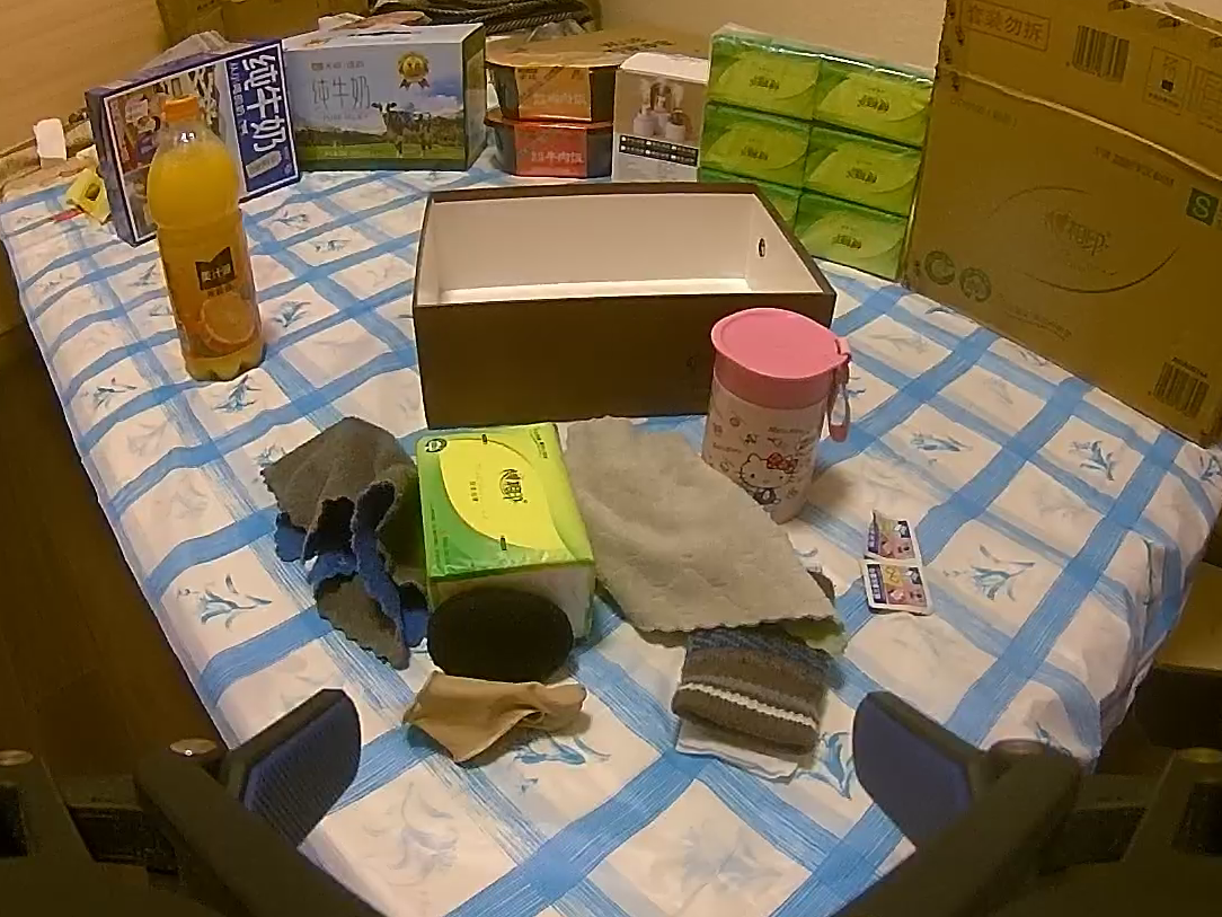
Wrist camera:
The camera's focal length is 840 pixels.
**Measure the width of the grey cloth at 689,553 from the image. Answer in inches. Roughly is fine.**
About 5in

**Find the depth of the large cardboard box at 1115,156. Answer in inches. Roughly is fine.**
About 25in

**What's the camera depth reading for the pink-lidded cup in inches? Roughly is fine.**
About 21in

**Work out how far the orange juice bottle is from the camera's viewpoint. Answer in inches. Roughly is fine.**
About 25in

